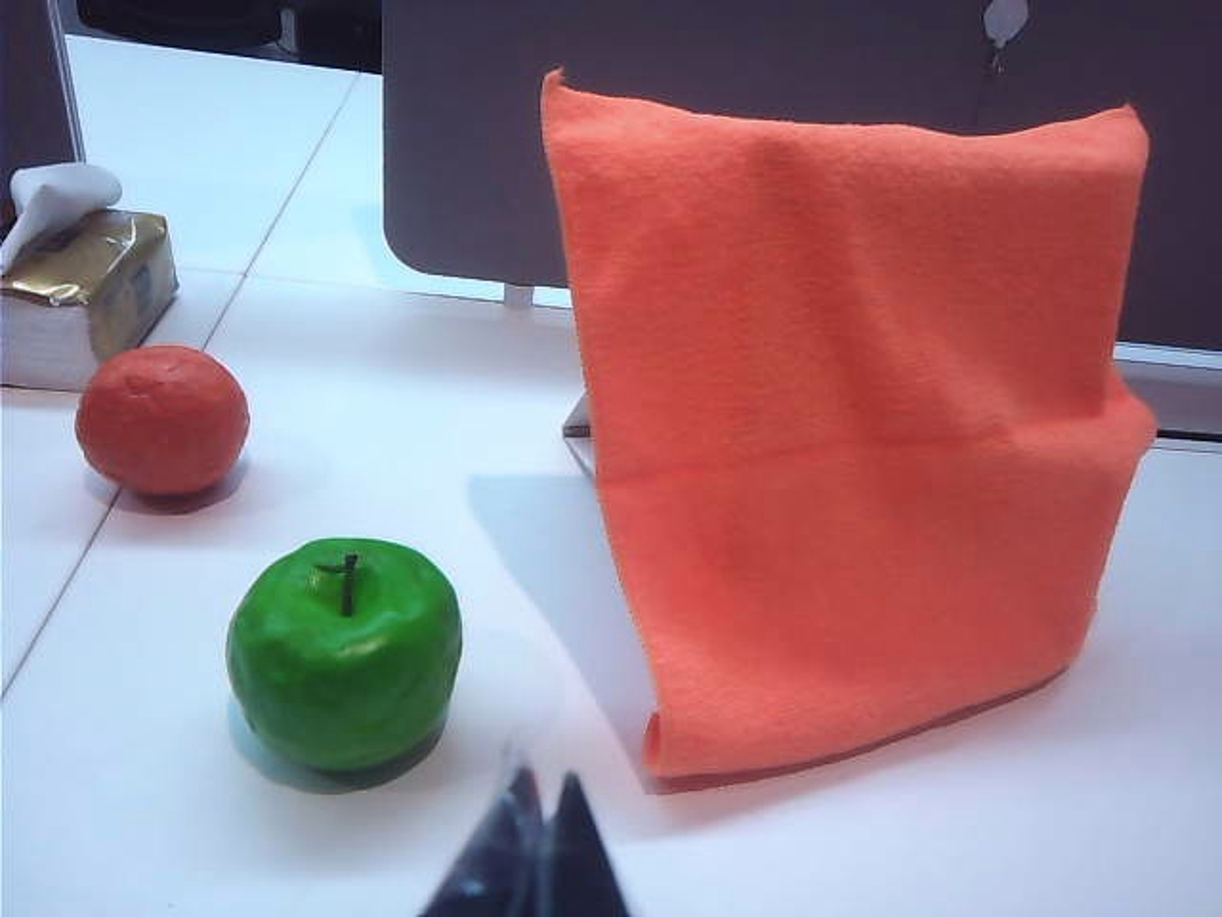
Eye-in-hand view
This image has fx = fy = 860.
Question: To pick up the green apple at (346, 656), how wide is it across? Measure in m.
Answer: It's about 0.078 m across.

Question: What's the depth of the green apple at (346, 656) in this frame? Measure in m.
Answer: It's about 0.285 m away.

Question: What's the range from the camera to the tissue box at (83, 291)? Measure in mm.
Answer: 471 mm from the camera.

